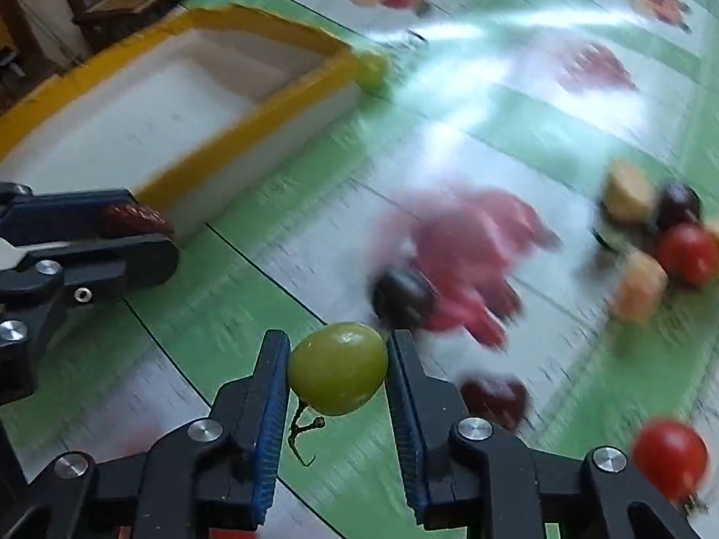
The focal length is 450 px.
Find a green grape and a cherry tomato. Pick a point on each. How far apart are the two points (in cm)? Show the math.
Green grape: at (338, 368), depth ≈ 10.6 cm
Cherry tomato: at (686, 254), depth ≈ 15.1 cm
Difference in the image plane ≈ 15.8 cm
Depth difference = 15.1 - 10.6 = 4.5 cm
Straight-line distance = √(difference in the image plane² + depth difference²) = √(15.8² + 4.5²) = 16.4 cm
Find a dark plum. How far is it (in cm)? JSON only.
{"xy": [403, 297], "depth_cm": 16.5}
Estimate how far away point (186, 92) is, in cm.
30.6
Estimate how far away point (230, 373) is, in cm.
17.6
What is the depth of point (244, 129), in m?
0.21
